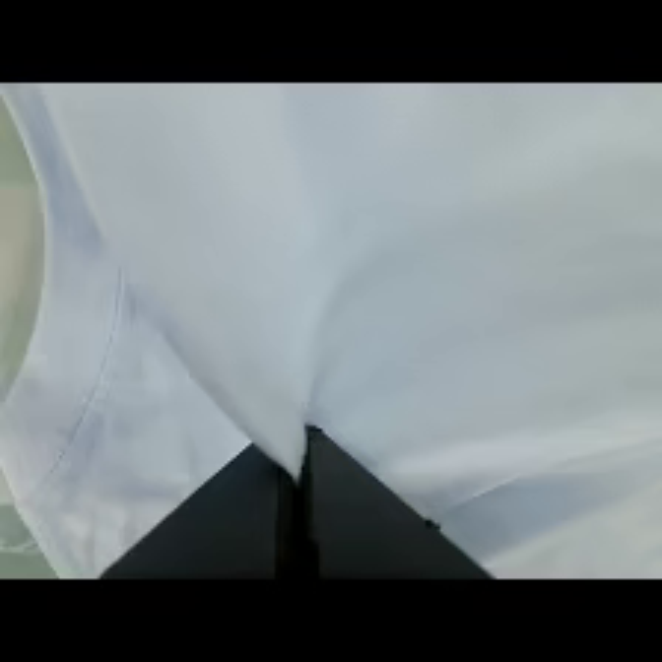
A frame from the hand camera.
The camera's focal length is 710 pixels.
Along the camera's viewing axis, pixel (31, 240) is 8.3 inches out.
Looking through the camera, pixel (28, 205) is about 8.1 inches away.
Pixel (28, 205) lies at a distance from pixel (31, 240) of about 0.4 inches.
